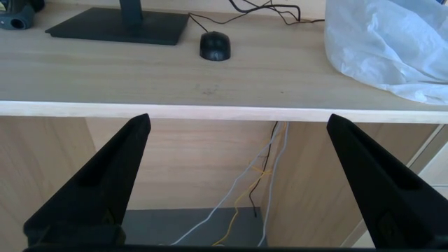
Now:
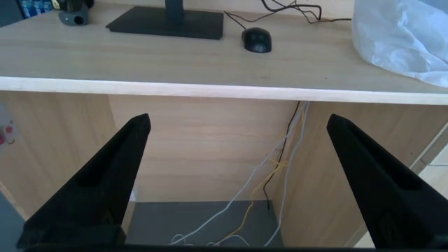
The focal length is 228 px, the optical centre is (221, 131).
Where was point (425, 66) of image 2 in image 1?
[399, 77]
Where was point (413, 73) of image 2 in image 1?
[385, 85]
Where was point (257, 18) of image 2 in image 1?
[229, 20]
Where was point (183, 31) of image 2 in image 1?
[134, 36]
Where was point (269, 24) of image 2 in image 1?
[240, 26]
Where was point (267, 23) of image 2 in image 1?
[238, 25]
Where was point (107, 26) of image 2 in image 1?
[47, 31]
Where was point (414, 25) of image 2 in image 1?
[385, 30]
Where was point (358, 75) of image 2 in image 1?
[323, 87]
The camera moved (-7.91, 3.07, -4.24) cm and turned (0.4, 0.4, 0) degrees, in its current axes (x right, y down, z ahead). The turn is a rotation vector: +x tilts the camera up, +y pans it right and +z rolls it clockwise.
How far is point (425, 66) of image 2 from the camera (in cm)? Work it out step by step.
In image 1: (399, 77)
Lens distortion: too large to triangulate
Depth ~ 35.4 cm
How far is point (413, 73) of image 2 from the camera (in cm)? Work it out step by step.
In image 1: (385, 85)
Lens distortion: too large to triangulate
Depth ~ 35.7 cm
